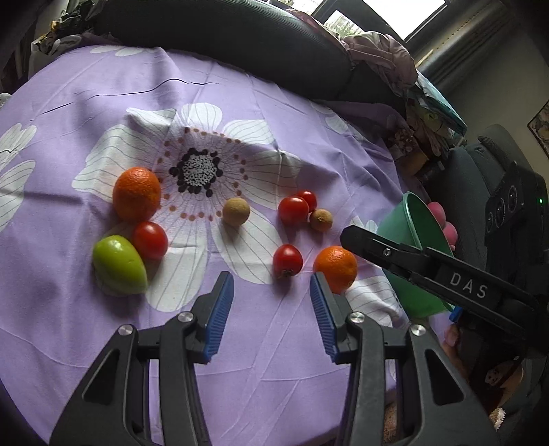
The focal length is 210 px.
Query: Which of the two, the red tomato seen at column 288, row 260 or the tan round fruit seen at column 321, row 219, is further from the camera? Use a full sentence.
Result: Given the red tomato seen at column 288, row 260 and the tan round fruit seen at column 321, row 219, the farther one from the lens is the tan round fruit.
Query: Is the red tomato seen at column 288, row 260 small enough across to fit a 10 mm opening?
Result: No.
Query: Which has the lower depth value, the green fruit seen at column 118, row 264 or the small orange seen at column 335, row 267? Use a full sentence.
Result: Of the small orange seen at column 335, row 267 and the green fruit seen at column 118, row 264, the one nearer the lens is the green fruit.
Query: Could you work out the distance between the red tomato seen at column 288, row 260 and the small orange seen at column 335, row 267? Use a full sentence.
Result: Going straight from the red tomato seen at column 288, row 260 to the small orange seen at column 335, row 267 covers 1.8 in.
